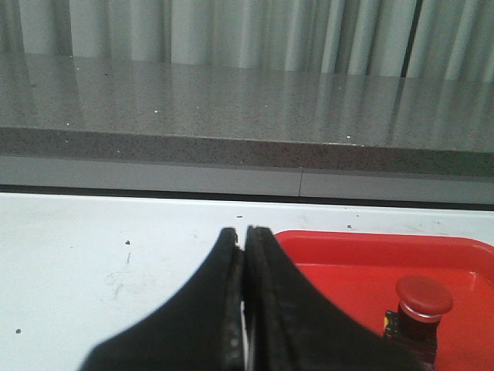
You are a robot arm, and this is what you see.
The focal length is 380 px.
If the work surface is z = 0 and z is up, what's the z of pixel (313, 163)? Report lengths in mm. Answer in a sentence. Measured up from the work surface, pixel (313, 163) is at 66 mm.
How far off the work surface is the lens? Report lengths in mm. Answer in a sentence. The lens's height over the work surface is 258 mm.
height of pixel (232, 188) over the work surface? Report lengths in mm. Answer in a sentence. Pixel (232, 188) is 16 mm above the work surface.
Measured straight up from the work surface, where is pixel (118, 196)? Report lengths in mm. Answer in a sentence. Measured up from the work surface, pixel (118, 196) is at 0 mm.
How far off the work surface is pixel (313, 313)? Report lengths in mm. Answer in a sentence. Pixel (313, 313) is 206 mm above the work surface.
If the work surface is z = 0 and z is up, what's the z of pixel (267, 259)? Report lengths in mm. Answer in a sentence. Measured up from the work surface, pixel (267, 259) is at 200 mm.
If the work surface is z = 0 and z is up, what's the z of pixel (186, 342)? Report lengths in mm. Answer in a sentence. Measured up from the work surface, pixel (186, 342) is at 208 mm.
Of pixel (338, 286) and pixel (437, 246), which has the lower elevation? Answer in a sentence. The one that's lower is pixel (338, 286).
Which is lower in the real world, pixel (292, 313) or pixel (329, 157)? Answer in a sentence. The one that's lower is pixel (329, 157).
